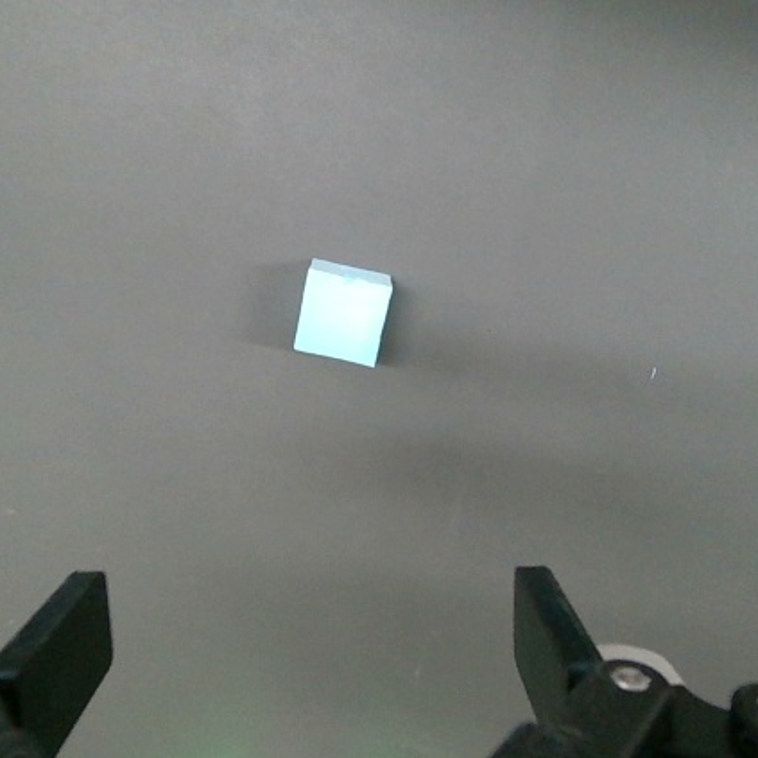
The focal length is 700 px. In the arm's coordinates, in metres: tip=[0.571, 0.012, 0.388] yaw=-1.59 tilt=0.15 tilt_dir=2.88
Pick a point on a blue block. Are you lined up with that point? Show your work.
Blue block: pixel (343, 312)
Where the gripper would land: (359, 334)
Gap right in the image ≈ -0.011 m
Gap up in the image ≈ 0.016 m
Image right, in the arm's axes = (cos(yaw), sin(yaw)) = (cos(-1.59), sin(-1.59)) = (-0.019, -1.000)
Image up, in the arm's axes = (-sin(yaw), cos(yaw)) = (1.000, -0.019)
Move = gap right × image right + gap up × image up = -0.011 × (-0.019, -1.000) + 0.016 × (1.000, -0.019) = (0.016, 0.011) m
New position = tip + move = (0.571, 0.012) + (0.016, 0.011) = (0.587, 0.023) m
Distance to move = √(0.016² + 0.011²) = 0.019 m
Lined up (within 0.02 m)? 0.019 < 0.02, so yes
